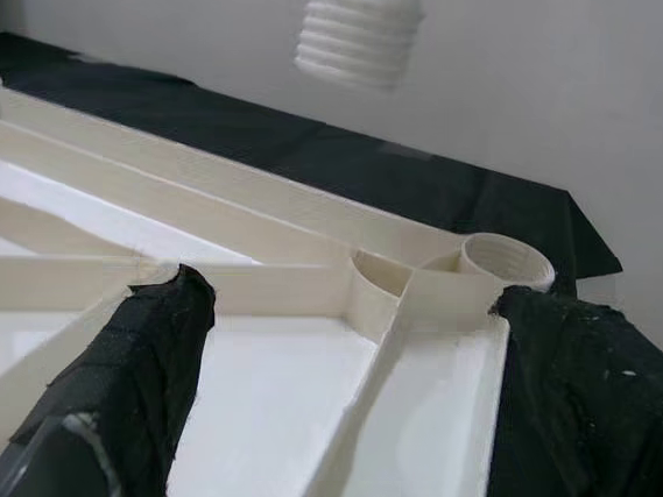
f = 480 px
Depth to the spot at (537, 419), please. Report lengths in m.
Maybe 0.087 meters.

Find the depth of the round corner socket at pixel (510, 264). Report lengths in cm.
Roughly 26.7 centimeters from the viewpoint.

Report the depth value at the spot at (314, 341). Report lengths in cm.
I'd estimate 22.2 centimeters.

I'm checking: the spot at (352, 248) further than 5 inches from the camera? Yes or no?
Yes

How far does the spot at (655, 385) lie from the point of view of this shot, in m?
The depth is 0.063 meters.

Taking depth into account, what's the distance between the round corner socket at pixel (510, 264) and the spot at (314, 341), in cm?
~12.4 centimeters

